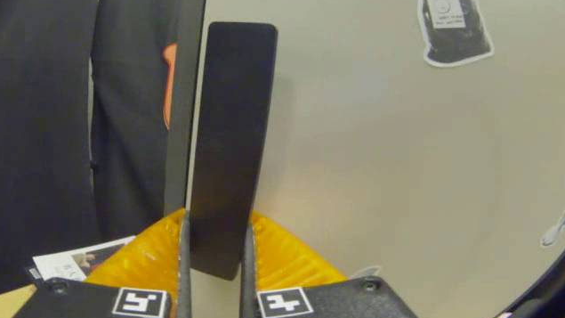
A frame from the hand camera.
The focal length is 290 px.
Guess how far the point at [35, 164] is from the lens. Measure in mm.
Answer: I'd say 564 millimetres.
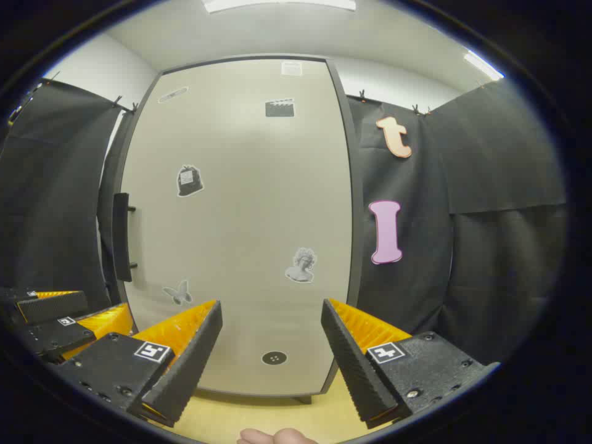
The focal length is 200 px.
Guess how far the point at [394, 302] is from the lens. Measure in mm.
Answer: I'd say 699 millimetres.
